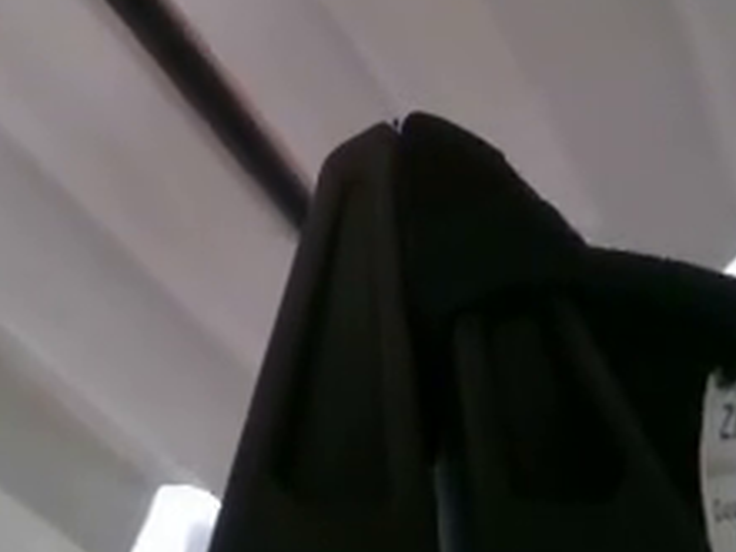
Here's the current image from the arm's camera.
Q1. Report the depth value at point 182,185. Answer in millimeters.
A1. Around 1077 millimeters

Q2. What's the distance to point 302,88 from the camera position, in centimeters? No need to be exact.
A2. Around 100 centimeters

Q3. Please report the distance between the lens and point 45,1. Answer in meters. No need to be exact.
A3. Around 0.88 meters

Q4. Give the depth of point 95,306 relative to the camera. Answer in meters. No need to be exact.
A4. Around 1.18 meters

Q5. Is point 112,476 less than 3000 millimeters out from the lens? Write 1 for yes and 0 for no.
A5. 1

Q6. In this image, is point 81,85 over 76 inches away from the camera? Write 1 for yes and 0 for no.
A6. 0

